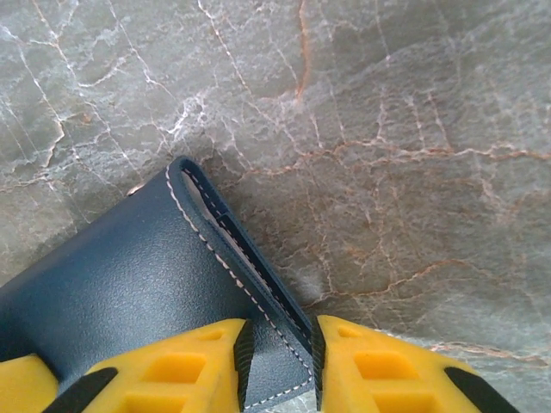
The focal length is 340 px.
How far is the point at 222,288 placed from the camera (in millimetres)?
86

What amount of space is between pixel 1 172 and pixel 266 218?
0.330ft

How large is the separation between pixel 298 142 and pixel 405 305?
0.172 feet

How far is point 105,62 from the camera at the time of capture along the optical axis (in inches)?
3.56

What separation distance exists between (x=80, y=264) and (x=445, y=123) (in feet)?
0.33

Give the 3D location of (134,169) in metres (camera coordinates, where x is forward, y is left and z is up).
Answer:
(0.101, 0.044, 0.010)

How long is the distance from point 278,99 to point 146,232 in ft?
0.15

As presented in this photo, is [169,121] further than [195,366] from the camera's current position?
Yes

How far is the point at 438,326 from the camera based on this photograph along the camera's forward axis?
0.09 m

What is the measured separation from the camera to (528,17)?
0.201ft

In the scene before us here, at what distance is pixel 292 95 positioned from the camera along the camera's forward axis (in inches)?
3.11

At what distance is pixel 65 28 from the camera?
9.0cm

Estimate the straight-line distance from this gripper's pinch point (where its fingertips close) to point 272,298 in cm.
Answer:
1.2

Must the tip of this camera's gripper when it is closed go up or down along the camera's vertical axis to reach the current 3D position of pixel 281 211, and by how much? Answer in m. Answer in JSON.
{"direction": "up", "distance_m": 0.033}

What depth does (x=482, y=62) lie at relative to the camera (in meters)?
0.07

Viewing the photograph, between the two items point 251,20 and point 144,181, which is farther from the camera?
point 144,181

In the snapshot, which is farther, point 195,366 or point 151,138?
point 151,138

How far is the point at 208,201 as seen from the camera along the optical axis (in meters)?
0.09

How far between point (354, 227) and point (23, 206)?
0.12 m

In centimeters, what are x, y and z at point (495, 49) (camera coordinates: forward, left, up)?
(6.4, -4.2, 3.0)

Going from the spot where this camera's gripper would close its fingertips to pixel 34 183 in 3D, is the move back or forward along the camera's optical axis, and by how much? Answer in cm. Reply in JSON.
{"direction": "forward", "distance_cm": 2.3}

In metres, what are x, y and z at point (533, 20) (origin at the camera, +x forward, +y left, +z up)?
(0.061, -0.047, 0.034)

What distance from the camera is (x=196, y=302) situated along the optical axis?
3.51 inches

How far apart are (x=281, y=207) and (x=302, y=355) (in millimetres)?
40

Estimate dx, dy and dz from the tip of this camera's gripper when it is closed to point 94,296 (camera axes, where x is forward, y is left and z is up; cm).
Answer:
(0.4, 5.4, 0.8)
